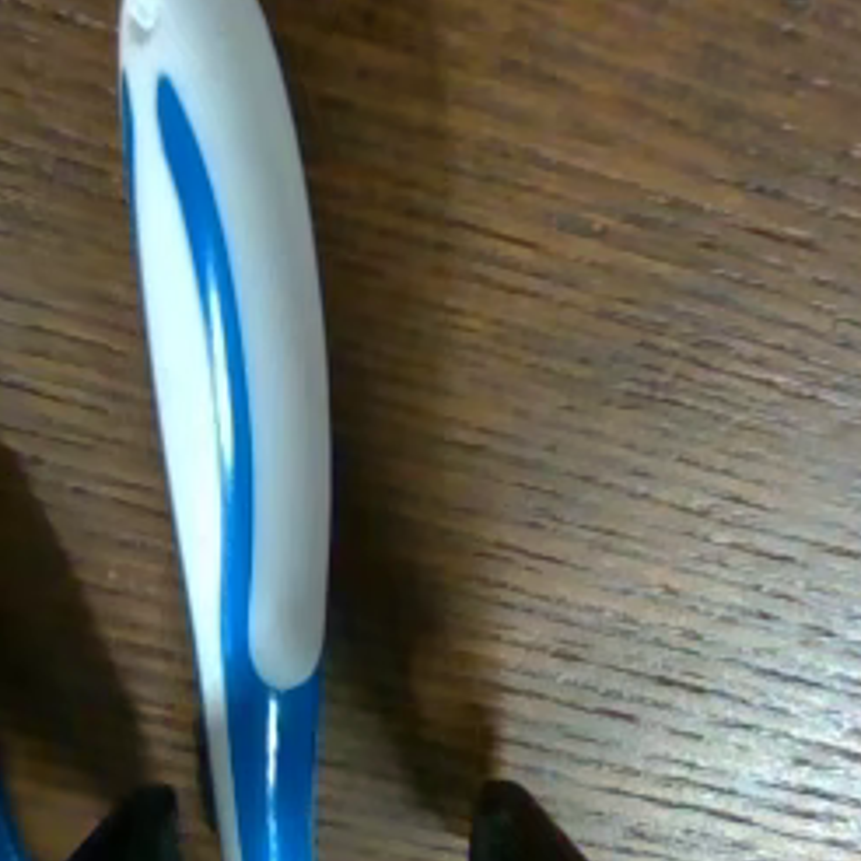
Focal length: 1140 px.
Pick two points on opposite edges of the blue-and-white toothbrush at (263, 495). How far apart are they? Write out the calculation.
Physical span ≈ 1.1 cm
Edges: (173, 506), (326, 488)
Span in pixels = sqrt((326 - 173)^2 + (506 - 488)^2) = 154 px
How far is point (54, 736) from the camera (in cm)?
9.8
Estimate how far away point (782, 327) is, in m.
0.078
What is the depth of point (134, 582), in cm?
9.1
